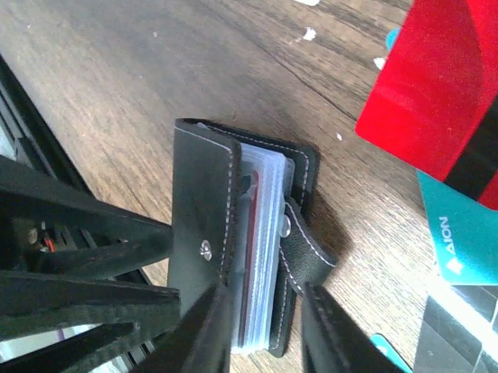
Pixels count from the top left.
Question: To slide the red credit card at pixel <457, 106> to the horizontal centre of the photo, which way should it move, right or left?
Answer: Left.

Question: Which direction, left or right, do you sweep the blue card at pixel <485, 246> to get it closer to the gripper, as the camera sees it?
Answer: Left.

